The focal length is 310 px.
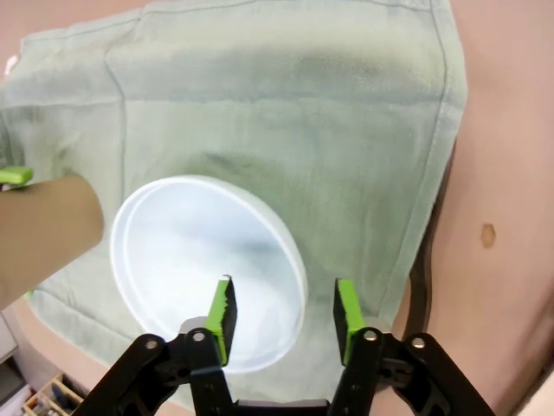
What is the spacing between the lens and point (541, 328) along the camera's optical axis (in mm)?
160

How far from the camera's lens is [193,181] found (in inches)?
6.31

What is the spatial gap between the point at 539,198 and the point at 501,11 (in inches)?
4.31

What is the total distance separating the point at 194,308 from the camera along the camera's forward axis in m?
0.194

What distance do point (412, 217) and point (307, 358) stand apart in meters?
0.132

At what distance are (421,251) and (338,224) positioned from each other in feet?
0.161

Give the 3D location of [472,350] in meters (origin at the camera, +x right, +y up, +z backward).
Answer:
(0.137, -0.098, -0.182)

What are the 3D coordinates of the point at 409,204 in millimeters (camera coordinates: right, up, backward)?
(65, 5, -149)

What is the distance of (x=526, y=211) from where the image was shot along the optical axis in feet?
0.477

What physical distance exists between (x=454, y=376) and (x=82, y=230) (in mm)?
250

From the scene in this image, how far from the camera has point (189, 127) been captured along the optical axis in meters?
0.184

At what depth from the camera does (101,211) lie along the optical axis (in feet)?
0.751

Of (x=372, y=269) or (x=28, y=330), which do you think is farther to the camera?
(x=28, y=330)

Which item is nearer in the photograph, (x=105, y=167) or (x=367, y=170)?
(x=367, y=170)

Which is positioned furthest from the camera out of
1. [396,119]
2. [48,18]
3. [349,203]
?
[48,18]

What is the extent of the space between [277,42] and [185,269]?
0.465 ft

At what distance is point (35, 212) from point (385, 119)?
0.730 feet

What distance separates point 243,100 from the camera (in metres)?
0.165

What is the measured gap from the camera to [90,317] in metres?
0.279

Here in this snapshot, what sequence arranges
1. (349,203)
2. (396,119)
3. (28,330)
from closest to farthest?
(396,119) → (349,203) → (28,330)

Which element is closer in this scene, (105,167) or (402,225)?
(402,225)

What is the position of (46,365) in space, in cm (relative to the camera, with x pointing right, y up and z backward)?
(-258.5, -165.9, -248.4)

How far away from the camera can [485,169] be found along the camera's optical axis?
0.148 meters
